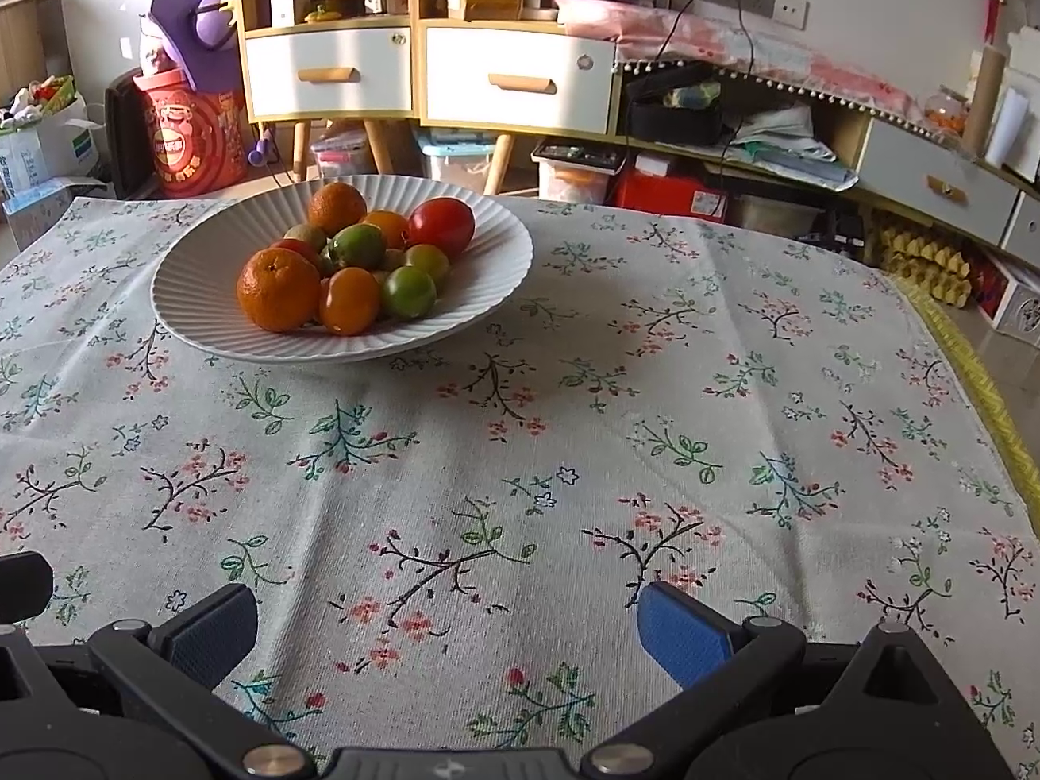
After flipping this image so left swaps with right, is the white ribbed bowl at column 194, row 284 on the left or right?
Right
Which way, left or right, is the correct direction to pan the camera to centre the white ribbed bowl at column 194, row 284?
Left
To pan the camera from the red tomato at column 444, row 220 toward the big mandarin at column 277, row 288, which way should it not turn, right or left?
Right
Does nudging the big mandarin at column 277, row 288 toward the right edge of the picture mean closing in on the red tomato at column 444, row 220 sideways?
Yes
